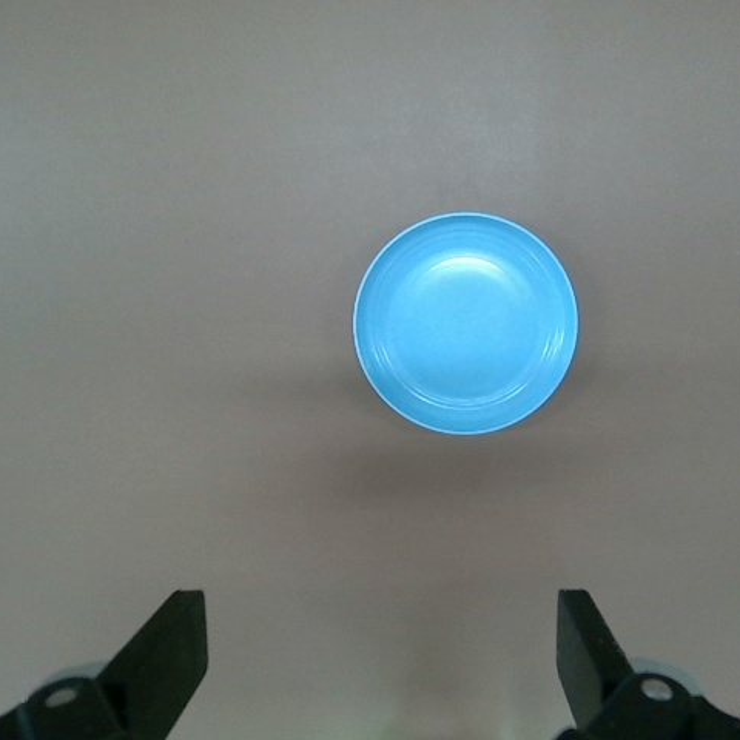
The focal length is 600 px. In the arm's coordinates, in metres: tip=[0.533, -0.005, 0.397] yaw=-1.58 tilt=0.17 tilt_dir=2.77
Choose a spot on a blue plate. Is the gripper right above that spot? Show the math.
Blue plate: pixel (466, 307)
Where the gripper would land: (435, 338)
Gap right in the image: about 0.029 m
Gap up in the image: about 0.027 m
Image right, in the arm's axes = (cos(yaw), sin(yaw)) = (cos(-1.58), sin(-1.58)) = (-0.009, -1.000)
Image up, in the arm's axes = (-sin(yaw), cos(yaw)) = (1.000, -0.009)
Move = gap right * image right + gap up * image up = 0.029 * (-0.009, -1.000) + 0.027 * (1.000, -0.009) = (0.027, -0.029) m
Goal = tip + move = (0.533, -0.005) + (0.027, -0.029) = (0.560, -0.034) m
Length of the move = sqrt(0.027^2 + (-0.029)^2) = 0.040 m
Lined up (within 0.02 m)? 0.040 >= 0.02, so no
